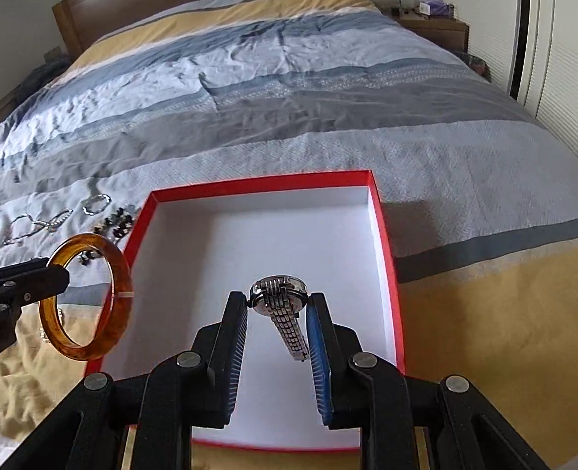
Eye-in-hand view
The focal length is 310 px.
Input: Figure out the depth difference between the surface at (288, 117) and the closer silver watch at (282, 299)
No need to be exact. Reply in plain English.
Output: Around 260 mm, I think.
Input: depth of the surface at (177, 241)
No need to be exact. Reply in plain English.
Output: 277 mm, roughly.
Input: How far is the surface at (377, 214) to the silver watch at (282, 299)? No need to be exact. Reply in plain English.
Output: Just about 124 mm.
Input: camera to the surface at (107, 154) distance pls
No need to be exact. Reply in plain English.
Output: Somewhere near 430 mm.
